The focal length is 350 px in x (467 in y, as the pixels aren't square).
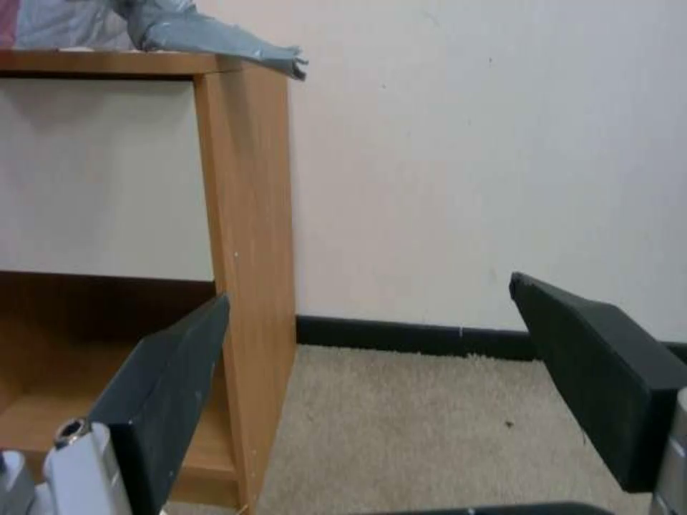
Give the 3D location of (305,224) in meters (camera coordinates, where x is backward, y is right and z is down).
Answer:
(-0.704, -0.079, -0.052)

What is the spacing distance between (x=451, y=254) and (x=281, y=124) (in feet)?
1.275

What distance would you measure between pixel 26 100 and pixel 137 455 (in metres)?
0.381

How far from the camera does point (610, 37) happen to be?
58.8 centimetres

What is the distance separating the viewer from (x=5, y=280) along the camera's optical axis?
51.5 centimetres

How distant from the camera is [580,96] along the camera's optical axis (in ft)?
2.024

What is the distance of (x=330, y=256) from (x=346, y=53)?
0.964ft

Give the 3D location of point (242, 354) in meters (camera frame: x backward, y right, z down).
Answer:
(-0.441, -0.129, 0.091)

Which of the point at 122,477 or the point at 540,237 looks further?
the point at 540,237

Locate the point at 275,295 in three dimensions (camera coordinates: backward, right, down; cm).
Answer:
(-58.5, -11.5, 4.5)

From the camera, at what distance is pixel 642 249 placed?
2.284ft

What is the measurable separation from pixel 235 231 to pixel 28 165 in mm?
204

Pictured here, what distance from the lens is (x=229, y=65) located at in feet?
1.186

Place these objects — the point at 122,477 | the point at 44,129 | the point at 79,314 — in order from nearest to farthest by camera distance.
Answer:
1. the point at 122,477
2. the point at 44,129
3. the point at 79,314

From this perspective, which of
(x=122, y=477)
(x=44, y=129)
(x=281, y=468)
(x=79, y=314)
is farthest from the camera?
(x=79, y=314)

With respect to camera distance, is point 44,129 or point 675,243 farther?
point 675,243

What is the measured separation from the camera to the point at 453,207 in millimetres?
686

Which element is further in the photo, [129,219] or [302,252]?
[302,252]

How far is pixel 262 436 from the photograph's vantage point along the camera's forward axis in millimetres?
525

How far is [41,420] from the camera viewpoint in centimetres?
51.6

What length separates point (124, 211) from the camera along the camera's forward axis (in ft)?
1.171

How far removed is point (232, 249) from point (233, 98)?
0.409 ft

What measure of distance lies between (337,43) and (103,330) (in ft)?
2.016
